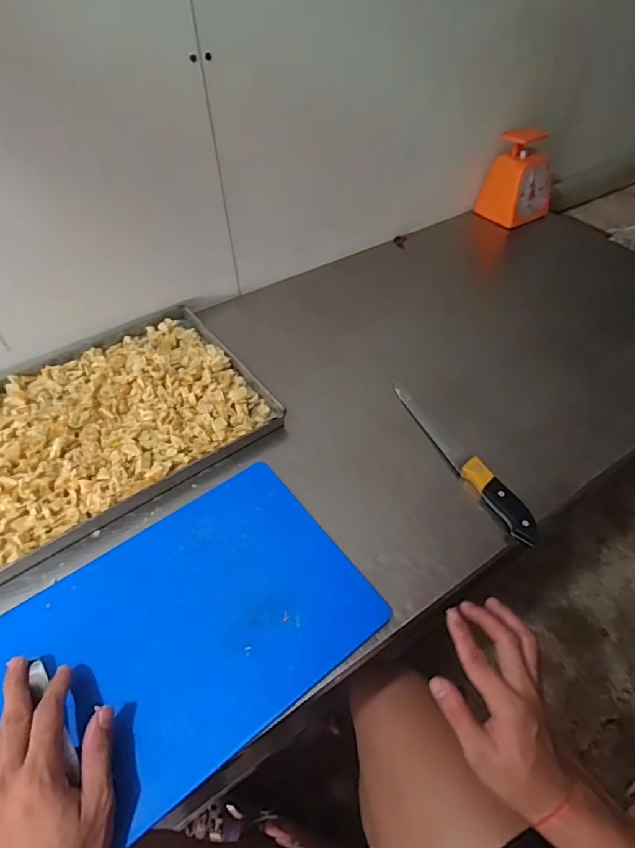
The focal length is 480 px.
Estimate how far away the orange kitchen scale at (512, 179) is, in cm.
97.3
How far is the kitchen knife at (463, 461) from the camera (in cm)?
61.2
